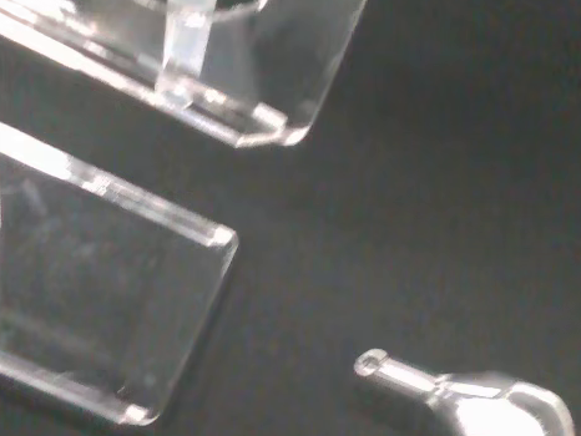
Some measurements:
Input: How far is point column 322, row 223 from me, looking through this camera? Reply in plain English.
Output: The range from the camera to point column 322, row 223 is 37.6cm.
Input: Please report the distance between the lens and point column 196, row 264. Reply in plain English.
Output: Point column 196, row 264 appears at a camera distance of 34.3cm.
Input: How far does point column 210, row 359 lie from the point of view of this shot? Reply in plain English.
Output: Relative to the camera, point column 210, row 359 sits at a depth of 32.4cm.
Input: What's the additional depth of point column 546, row 216 compared with point column 388, row 354? Reply in plain English.
Output: The depth of point column 546, row 216 exceeds that of point column 388, row 354 by 7.3cm.
Input: Tell me the distance from the camera to point column 168, row 121. Reply in plain English.
Output: Looking through the camera, point column 168, row 121 is about 37.7cm away.
Input: how far is point column 196, row 264 from point column 168, row 121 in real life
Reply in plain English.
Output: A string stretched from point column 168, row 121 to point column 196, row 264 would measure 7.8cm.
Input: distance from point column 546, row 216 to point column 387, row 148? Reply in plain English.
Output: The Euclidean distance from point column 546, row 216 to point column 387, row 148 measures 9.9cm.
